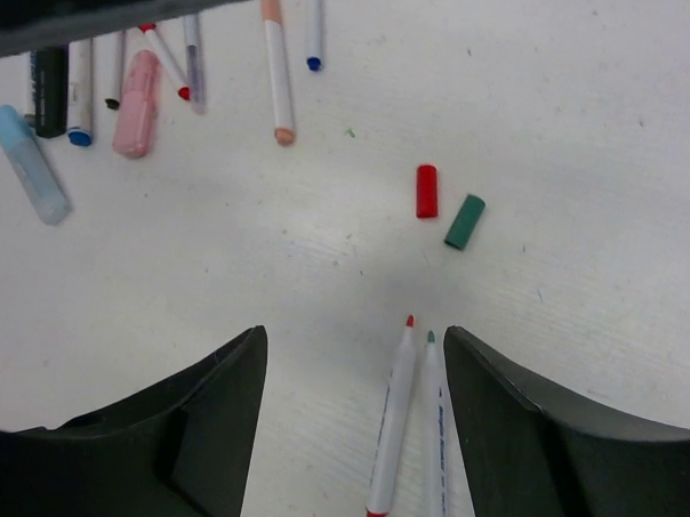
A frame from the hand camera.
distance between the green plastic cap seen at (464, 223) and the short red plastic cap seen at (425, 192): 3.0 cm
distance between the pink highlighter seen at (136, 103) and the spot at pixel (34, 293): 16.6 cm
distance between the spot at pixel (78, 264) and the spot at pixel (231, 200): 13.4 cm
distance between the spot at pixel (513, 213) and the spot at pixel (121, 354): 27.4 cm
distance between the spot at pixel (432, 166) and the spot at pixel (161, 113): 21.4 cm
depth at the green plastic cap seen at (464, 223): 25.1 cm
